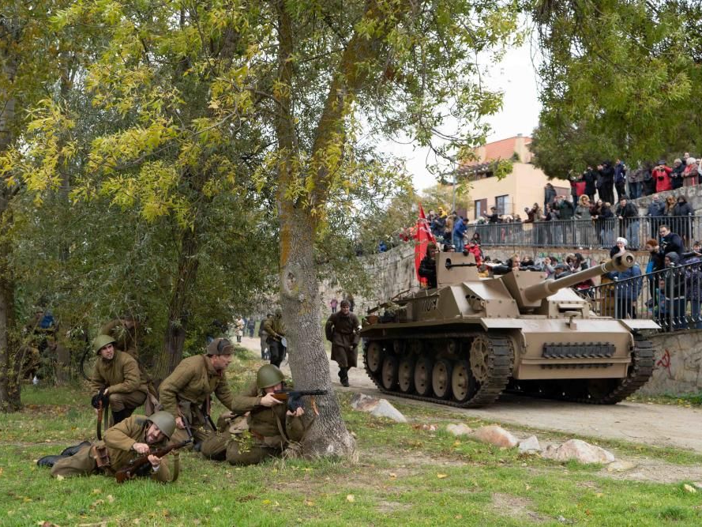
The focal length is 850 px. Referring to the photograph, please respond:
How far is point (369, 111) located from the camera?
10.2m

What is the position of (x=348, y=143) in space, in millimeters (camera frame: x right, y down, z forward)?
(-23, -1173, 8289)

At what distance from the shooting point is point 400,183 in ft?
27.9

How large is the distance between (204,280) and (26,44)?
4609 millimetres

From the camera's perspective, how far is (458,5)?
30.6ft

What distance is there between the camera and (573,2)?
11150 mm

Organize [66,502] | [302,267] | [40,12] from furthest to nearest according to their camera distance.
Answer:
[40,12] → [302,267] → [66,502]

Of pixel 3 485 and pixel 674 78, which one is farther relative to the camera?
pixel 674 78

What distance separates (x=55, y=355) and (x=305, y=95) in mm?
9905

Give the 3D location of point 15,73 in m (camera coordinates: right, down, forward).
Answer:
(-5.43, -3.07, 13.65)

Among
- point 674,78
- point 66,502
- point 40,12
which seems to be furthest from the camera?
point 40,12

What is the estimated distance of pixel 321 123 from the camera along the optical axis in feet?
29.6

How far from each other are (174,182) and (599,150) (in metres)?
6.39

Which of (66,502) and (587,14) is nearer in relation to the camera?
(66,502)

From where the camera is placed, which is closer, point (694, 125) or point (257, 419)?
point (257, 419)

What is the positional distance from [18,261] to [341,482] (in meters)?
7.43

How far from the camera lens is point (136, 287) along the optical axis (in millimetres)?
11952

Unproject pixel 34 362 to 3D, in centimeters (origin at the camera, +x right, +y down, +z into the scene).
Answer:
(-535, 167, 1425)

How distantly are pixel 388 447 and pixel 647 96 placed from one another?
5.34m

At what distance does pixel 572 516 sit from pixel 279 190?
4416 millimetres

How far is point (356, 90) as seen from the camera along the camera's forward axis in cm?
899

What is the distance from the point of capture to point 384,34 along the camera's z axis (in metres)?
9.08

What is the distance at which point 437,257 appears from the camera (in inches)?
648
